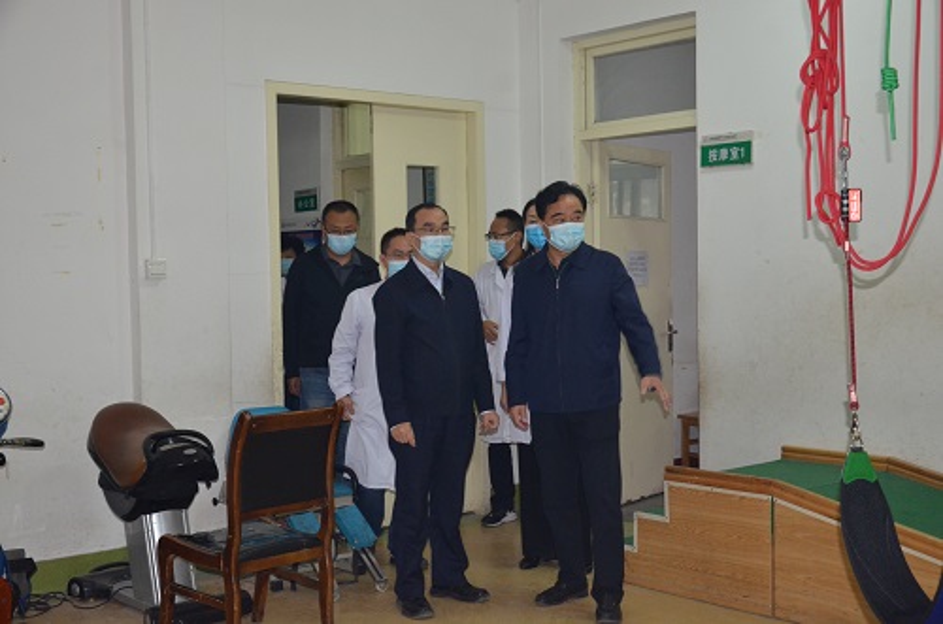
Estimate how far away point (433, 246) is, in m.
4.807
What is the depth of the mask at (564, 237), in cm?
480.0
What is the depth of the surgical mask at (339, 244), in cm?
575.0
